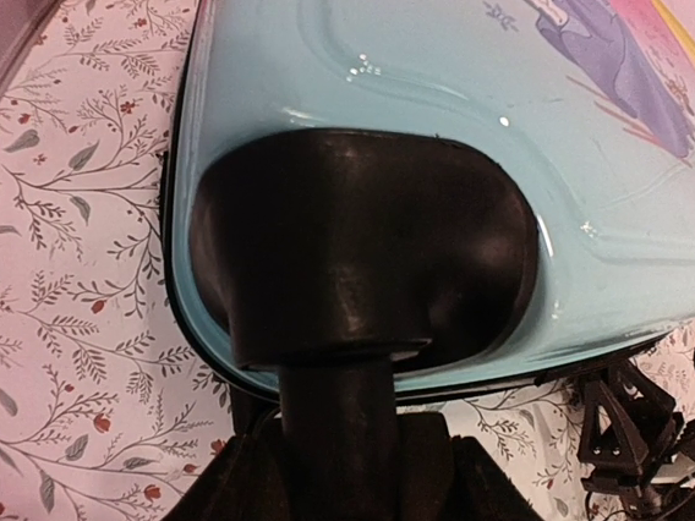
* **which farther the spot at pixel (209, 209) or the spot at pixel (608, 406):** The spot at pixel (608, 406).
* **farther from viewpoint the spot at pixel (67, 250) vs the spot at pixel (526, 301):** The spot at pixel (67, 250).
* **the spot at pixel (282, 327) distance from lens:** 70 mm.
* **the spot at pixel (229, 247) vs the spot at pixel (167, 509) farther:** The spot at pixel (167, 509).
